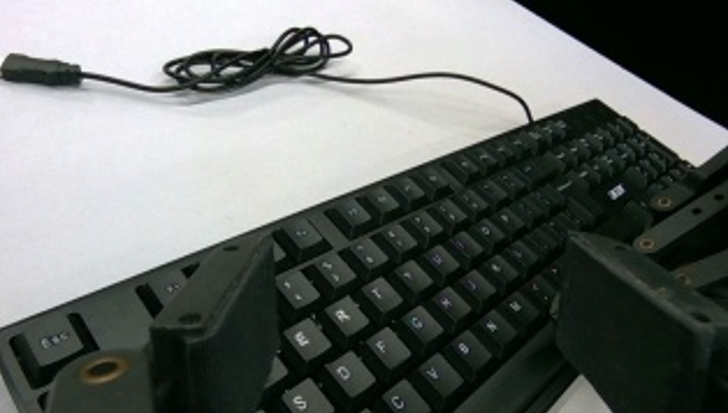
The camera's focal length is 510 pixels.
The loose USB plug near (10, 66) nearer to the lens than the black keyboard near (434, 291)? no
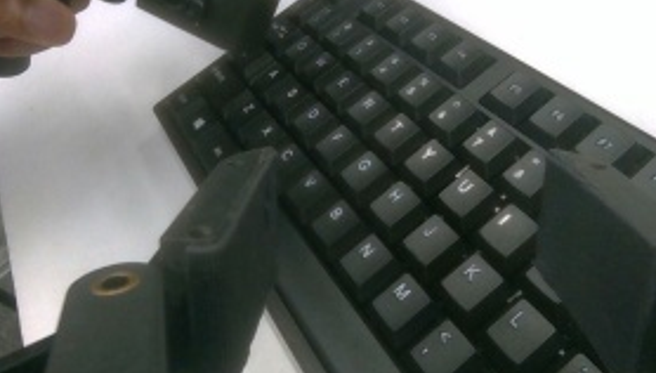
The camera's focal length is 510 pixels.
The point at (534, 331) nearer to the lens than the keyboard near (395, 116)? yes
